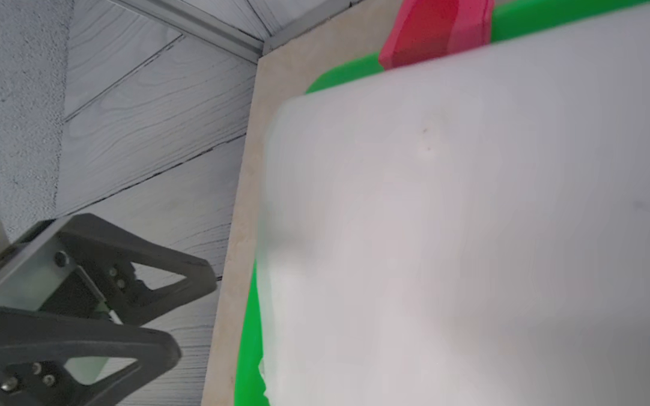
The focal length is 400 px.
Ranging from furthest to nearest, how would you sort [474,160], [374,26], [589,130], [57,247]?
[374,26]
[57,247]
[474,160]
[589,130]

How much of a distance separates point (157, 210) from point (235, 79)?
21.9cm

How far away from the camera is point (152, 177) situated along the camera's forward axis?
622 millimetres

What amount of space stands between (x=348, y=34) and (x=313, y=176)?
0.300 m

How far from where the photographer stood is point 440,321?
0.140 meters

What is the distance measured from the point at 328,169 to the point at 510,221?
0.312 feet

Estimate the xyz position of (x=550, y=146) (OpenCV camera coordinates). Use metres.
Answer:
(0.065, -0.014, 0.114)

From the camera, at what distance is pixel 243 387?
29.1 cm

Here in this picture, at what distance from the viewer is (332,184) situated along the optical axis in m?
0.194

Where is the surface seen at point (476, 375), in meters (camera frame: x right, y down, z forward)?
(0.052, 0.056, 0.129)

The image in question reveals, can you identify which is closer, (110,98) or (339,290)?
(339,290)

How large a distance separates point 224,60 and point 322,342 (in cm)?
54.2

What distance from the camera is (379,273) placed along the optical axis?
16.5 centimetres

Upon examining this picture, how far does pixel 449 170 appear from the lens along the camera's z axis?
0.140m

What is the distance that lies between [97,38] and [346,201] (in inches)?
21.92

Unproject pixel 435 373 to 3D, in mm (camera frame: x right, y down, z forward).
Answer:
(42, 59, 141)

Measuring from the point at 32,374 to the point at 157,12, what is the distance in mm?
530

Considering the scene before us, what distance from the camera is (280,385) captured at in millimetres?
242

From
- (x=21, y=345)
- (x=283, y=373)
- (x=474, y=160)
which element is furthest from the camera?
(x=283, y=373)

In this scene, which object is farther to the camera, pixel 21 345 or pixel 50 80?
pixel 50 80

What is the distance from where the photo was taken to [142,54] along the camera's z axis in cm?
61.7

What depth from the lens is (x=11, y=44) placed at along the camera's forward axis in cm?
57.1

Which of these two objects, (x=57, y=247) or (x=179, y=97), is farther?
(x=179, y=97)
